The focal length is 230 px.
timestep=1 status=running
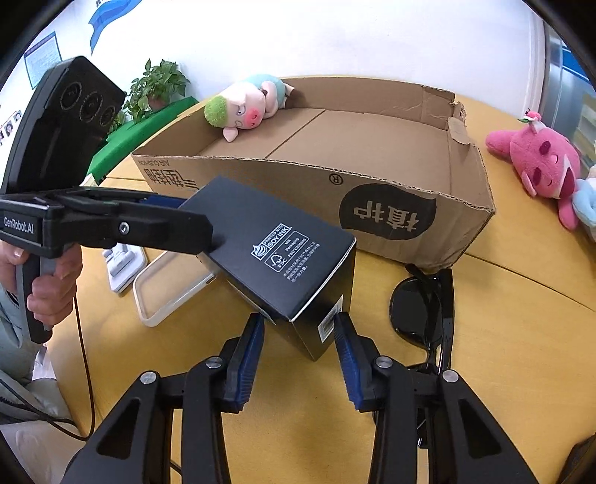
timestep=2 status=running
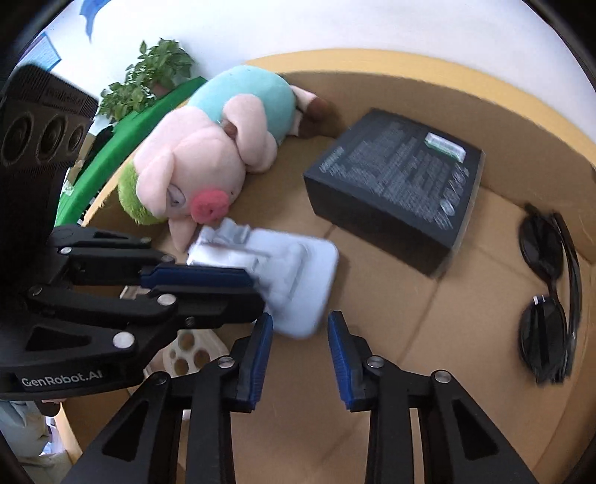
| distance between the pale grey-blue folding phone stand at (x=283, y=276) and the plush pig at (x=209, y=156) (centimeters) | 9.3 |
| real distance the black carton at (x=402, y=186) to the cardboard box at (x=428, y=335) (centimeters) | 8.7 |
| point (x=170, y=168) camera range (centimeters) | 12.2 |
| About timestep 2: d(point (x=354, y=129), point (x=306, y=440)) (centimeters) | 20.6 |
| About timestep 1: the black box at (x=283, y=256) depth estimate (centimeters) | 8.5 |
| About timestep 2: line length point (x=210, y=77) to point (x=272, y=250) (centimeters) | 113.6 |
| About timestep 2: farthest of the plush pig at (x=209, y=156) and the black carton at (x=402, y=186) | plush pig |
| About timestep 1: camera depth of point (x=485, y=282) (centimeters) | 15.8 |
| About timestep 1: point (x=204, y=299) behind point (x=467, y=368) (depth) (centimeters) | 7.2 |
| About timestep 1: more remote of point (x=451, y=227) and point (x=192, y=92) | point (x=192, y=92) |
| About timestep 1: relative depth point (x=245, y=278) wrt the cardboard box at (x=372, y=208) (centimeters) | -6.3 |
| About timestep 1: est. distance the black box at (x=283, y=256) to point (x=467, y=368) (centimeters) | 16.1 |
